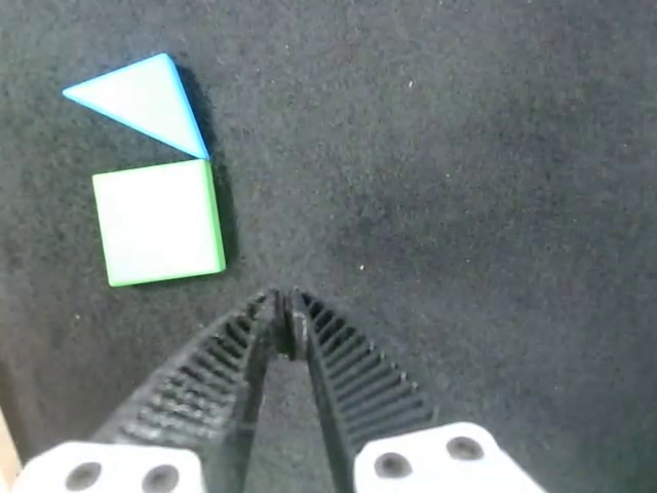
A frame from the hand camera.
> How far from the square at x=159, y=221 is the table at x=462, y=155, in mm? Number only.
96
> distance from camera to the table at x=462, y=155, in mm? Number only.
146
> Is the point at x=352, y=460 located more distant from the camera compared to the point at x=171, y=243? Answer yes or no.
No
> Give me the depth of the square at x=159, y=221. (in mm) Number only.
143
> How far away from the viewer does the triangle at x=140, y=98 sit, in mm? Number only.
141
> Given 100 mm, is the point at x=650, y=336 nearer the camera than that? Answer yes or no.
No
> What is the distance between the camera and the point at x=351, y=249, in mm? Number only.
149
